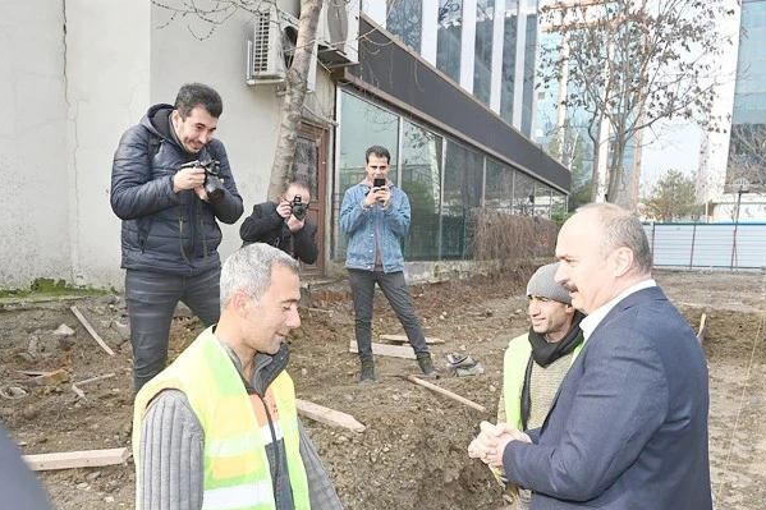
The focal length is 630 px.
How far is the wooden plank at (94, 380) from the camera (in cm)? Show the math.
Endpoints: (74, 385), (115, 373)
True size ≈ 37.3 cm
Size in pixels = √((115 - 74)² + (385 - 373)²) = 43 px
Depth = focal length × true size / size in pixels = 630 × 37.3 / 43 = 546.5 cm
